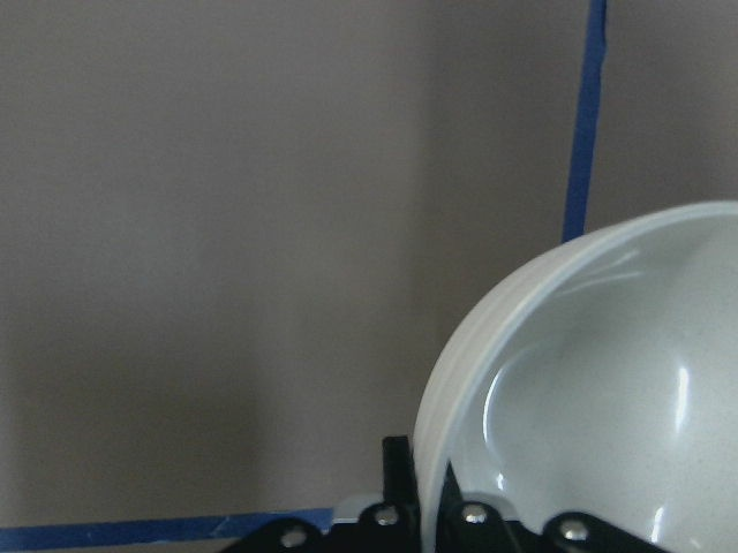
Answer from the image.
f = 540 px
> From this vantage point, how far off is pixel 383,278? Use cm.
22.1cm.
> From this vantage point, how far off is pixel 541,158? Use cm.
22.3cm.
> From this vantage point, how far off is pixel 170,340? Use cm.
21.0cm.
